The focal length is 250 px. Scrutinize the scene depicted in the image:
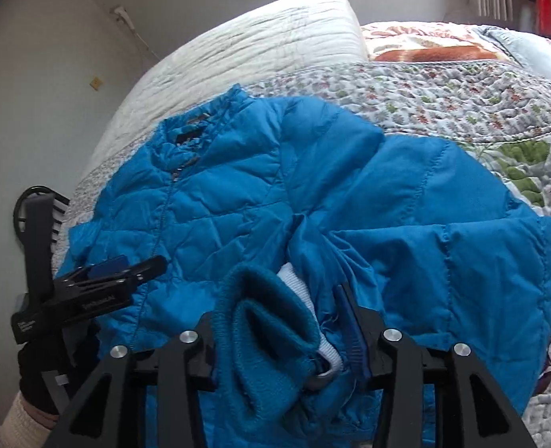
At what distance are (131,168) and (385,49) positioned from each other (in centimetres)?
89.7

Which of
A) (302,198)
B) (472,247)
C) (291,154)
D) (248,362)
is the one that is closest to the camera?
(248,362)

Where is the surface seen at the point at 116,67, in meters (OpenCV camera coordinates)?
(-1.180, -1.137, 1.228)

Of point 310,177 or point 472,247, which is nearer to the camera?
point 472,247

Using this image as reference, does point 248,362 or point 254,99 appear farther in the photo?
point 254,99

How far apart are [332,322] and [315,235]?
0.178ft

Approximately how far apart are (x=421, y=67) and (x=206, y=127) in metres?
0.306

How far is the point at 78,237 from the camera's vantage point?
0.360 m

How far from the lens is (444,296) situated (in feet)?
0.359

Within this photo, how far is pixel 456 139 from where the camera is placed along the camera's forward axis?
183 millimetres

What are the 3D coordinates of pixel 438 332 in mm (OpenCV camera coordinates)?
(91, 62, 106)

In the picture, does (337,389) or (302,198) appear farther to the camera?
(302,198)

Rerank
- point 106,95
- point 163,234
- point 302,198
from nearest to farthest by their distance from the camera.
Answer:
point 302,198
point 163,234
point 106,95

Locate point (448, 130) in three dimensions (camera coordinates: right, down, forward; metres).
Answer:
(0.173, -0.095, 0.188)

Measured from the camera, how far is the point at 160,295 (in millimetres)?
218

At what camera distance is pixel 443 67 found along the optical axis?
220 mm

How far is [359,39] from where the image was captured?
321 mm

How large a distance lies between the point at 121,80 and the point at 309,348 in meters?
1.994

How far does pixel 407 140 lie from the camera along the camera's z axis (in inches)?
6.05

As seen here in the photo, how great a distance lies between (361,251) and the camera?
0.449ft

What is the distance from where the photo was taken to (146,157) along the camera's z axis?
343 millimetres

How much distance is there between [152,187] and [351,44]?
1.251 feet

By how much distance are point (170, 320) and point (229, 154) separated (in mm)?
179
